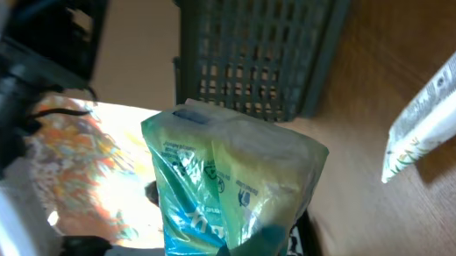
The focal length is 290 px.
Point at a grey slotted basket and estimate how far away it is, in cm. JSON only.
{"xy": [259, 44], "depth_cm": 48.6}
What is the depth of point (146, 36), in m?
0.80
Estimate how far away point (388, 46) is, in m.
0.36
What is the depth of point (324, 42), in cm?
51.5
